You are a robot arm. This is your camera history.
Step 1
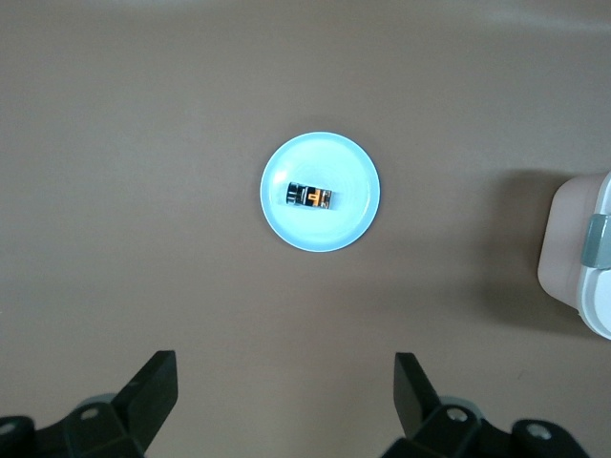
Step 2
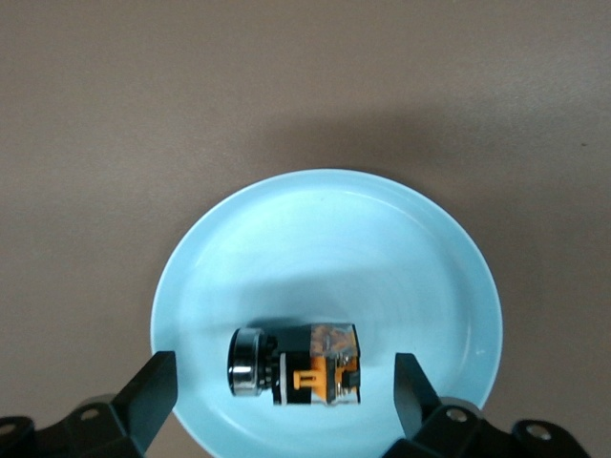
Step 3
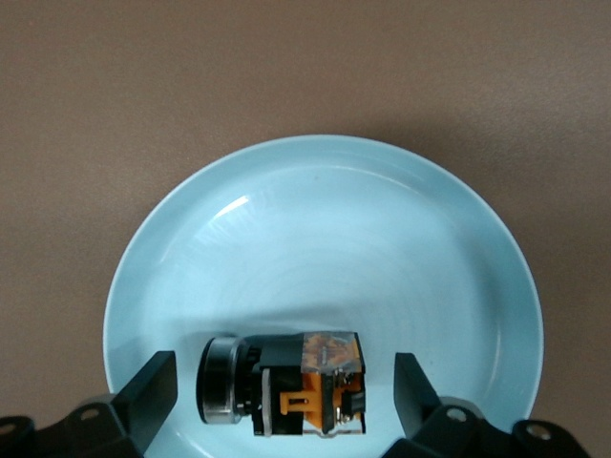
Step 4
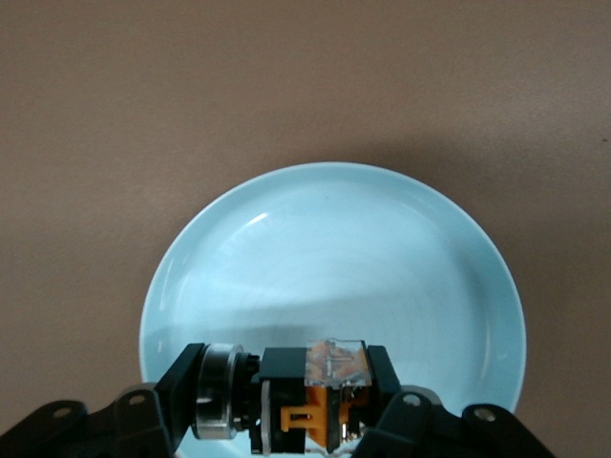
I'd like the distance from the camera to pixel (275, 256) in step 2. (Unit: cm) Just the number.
20.0
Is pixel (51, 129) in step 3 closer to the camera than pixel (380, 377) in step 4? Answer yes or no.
No
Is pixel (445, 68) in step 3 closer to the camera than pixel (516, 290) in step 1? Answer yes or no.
Yes
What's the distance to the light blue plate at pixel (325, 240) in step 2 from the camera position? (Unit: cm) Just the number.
19.8
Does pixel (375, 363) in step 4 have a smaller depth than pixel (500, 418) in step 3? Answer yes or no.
Yes
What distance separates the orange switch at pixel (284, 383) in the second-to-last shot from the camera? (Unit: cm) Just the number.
14.3
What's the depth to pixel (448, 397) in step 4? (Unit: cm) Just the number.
19.1
